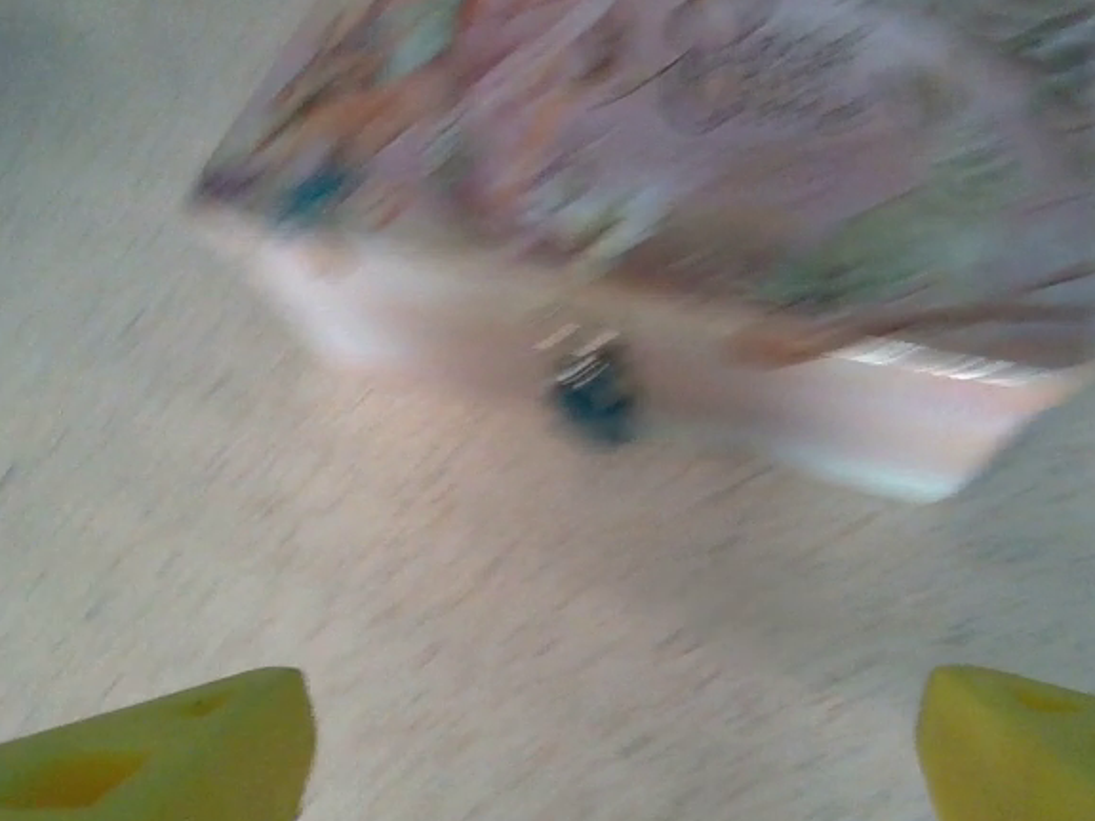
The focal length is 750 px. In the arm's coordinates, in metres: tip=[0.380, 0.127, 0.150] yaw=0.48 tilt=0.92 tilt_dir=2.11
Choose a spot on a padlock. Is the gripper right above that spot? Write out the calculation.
Padlock: at (598, 391)
Spot straight below the gripper: (650, 755)
Offset right in the image ≈ -0.011 m
Offset up in the image ≈ 0.098 m
Image right, in the arm's axes = (cos(yaw), sin(yaw)) = (cos(0.48), sin(0.48)) = (0.887, 0.462)
Image up, in the arm's axes = (-sin(yaw), cos(yaw)) = (-0.462, 0.887)
Move = offset right * image right + offset up * image up = -0.011 * (0.887, 0.462) + 0.098 * (-0.462, 0.887) = (-0.055, 0.082) m
New position = tip + move = (0.380, 0.127) + (-0.055, 0.082) = (0.325, 0.209) m
Distance to move = sqrt((-0.055)^2 + 0.082^2) = 0.099 m
Lined up (within 0.02 m)? 0.099 >= 0.02, so no
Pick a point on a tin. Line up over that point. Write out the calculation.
Tin: at (696, 151)
Spot straight below the gripper: (650, 755)
Offset right in the image ≈ 0.020 m
Offset up in the image ≈ 0.149 m
Image right, in the arm's axes = (cos(yaw), sin(yaw)) = (cos(0.48), sin(0.48)) = (0.887, 0.462)
Image up, in the arm's axes = (-sin(yaw), cos(yaw)) = (-0.462, 0.887)
Move = offset right * image right + offset up * image up = 0.020 * (0.887, 0.462) + 0.149 * (-0.462, 0.887) = (-0.051, 0.141) m
New position = tip + move = (0.380, 0.127) + (-0.051, 0.141) = (0.329, 0.268) m
Distance to move = sqrt((-0.051)^2 + 0.141^2) = 0.150 m
Already lined up (within 0.02 m)? 0.150 >= 0.02, so no
